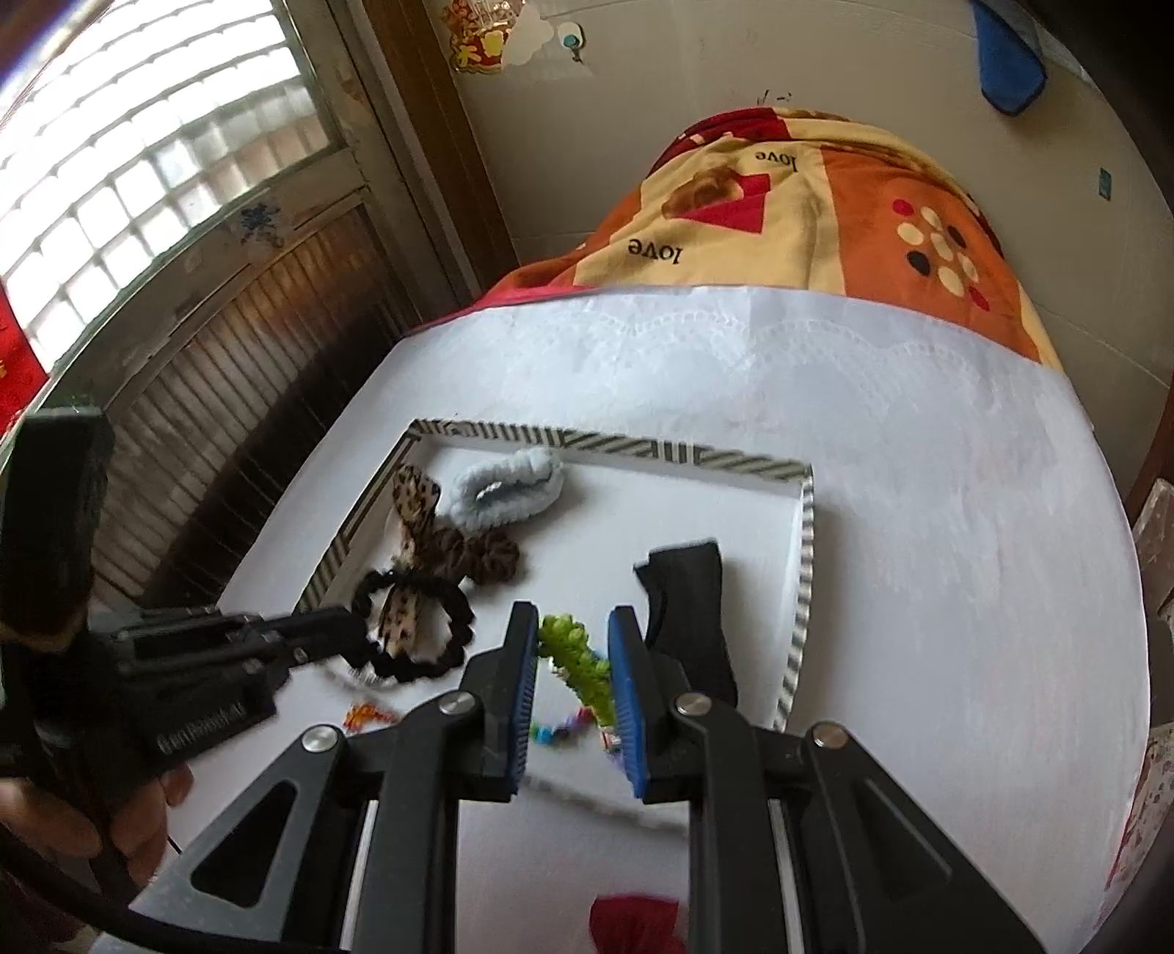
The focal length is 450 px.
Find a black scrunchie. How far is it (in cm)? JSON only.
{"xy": [389, 667], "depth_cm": 18.9}
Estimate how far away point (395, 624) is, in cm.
26.5
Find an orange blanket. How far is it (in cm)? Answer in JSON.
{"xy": [756, 197], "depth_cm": 35.2}
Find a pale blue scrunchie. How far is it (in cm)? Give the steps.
Position in the image: (511, 488)
Edge pixels: (493, 463), (513, 521)
Size in the image = √((513 - 493)² + (521 - 463)²) = 61 px
Physical size ≈ 4.3 cm
Distance = focal length × physical size / size in the image = 450 × 4.3 / 61 = 31.7 cm
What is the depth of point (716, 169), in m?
0.396
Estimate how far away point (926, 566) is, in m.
0.228
